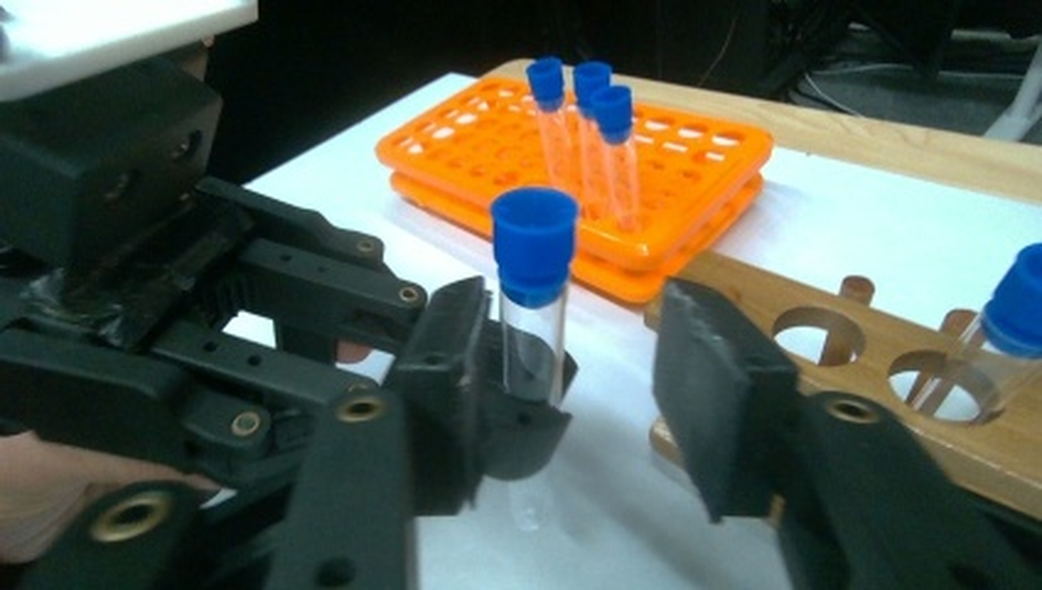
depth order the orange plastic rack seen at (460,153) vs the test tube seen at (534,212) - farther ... The orange plastic rack.
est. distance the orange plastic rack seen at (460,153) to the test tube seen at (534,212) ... 267 mm.
